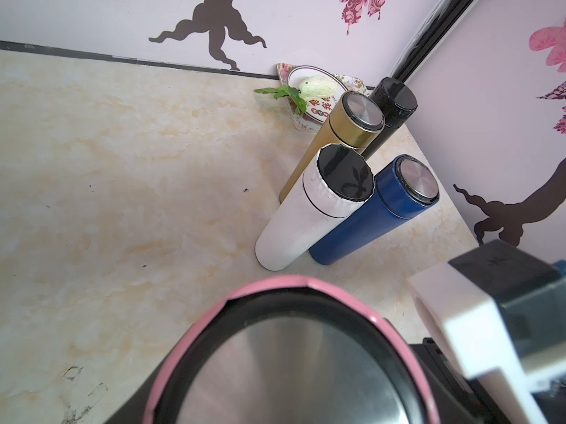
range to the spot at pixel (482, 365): 9.3 cm
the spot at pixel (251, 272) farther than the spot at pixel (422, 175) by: 11.6 cm
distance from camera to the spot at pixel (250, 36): 53.8 cm
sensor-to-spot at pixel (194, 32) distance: 49.0 cm
